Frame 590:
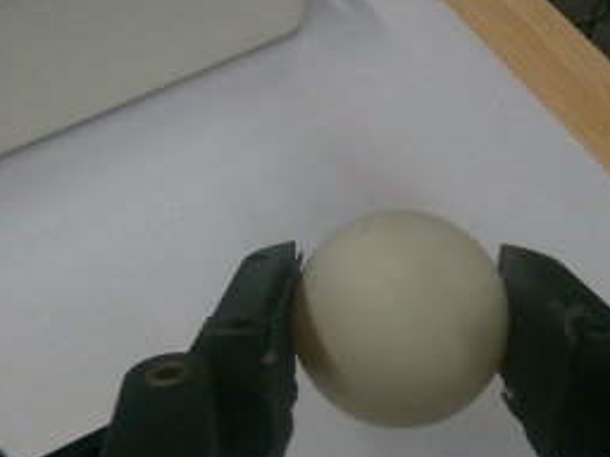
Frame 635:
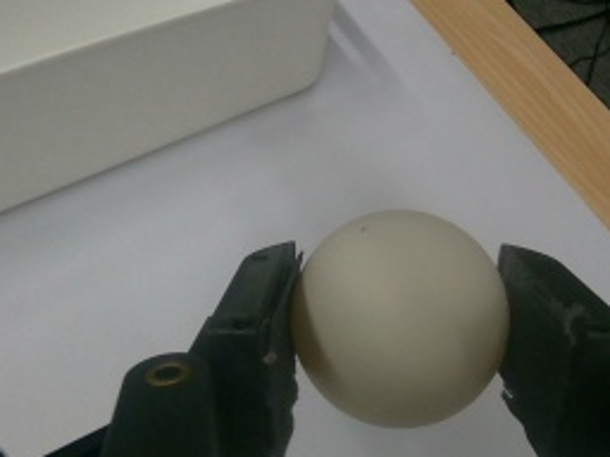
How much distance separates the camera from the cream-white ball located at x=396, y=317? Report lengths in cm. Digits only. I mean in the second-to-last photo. 8.2
